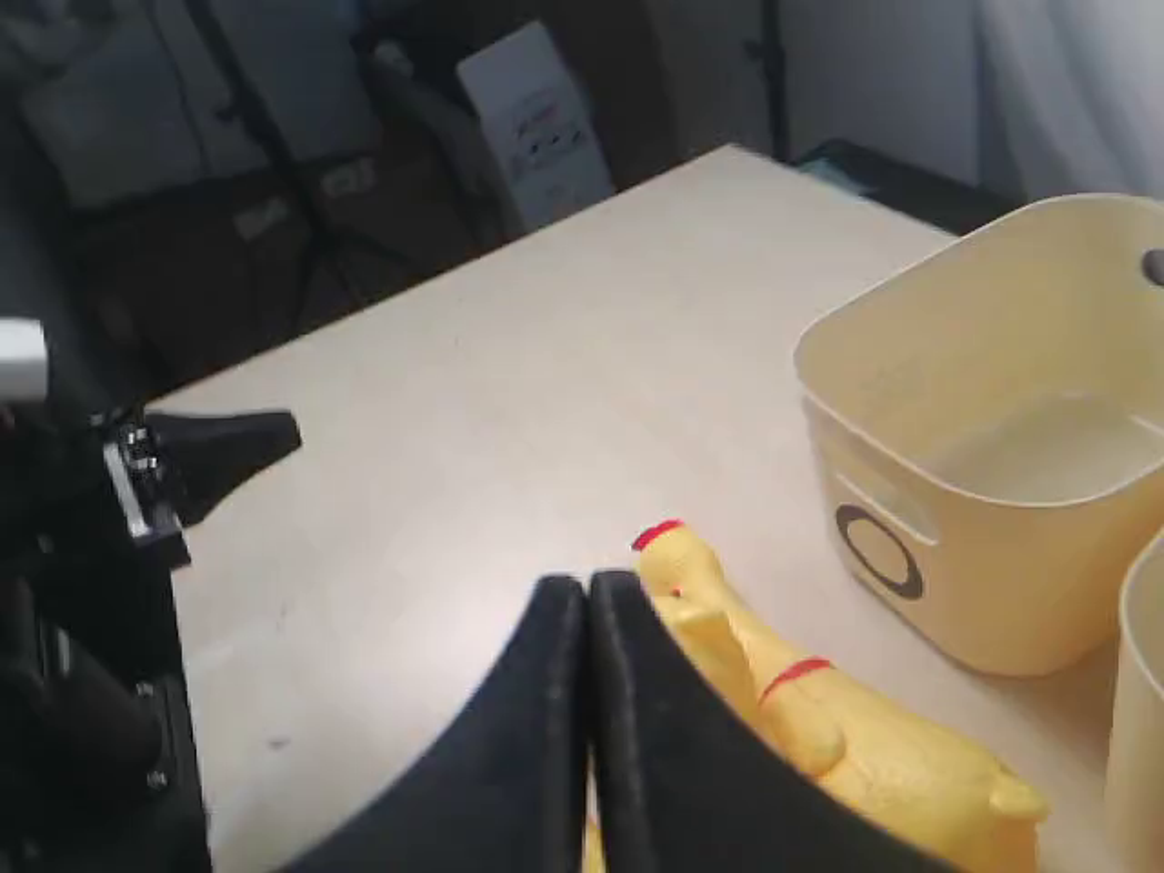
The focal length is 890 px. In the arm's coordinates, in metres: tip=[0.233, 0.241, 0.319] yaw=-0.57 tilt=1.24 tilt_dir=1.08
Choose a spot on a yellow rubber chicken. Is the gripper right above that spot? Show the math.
Yellow rubber chicken: pixel (919, 781)
Going straight down, the gripper lands: below the image
Offset right in the image ≈ 0.078 m
Offset up in the image ≈ 0.100 m
Image right, in the arm's axes = (cos(yaw), sin(yaw)) = (cos(-0.57), sin(-0.57)) = (0.842, -0.540)
Image up, in the arm's axes = (-sin(yaw), cos(yaw)) = (0.540, 0.842)
Move = offset right × image right + offset up × image up = 0.078 × (0.842, -0.540) + 0.100 × (0.540, 0.842) = (0.120, 0.042) m
Goal = tip + move = (0.233, 0.241) + (0.120, 0.042) = (0.353, 0.283) m
Distance to move = √(0.120² + 0.042²) = 0.127 m
Lined up (within 0.02 m)? 0.127 ≥ 0.02, so no
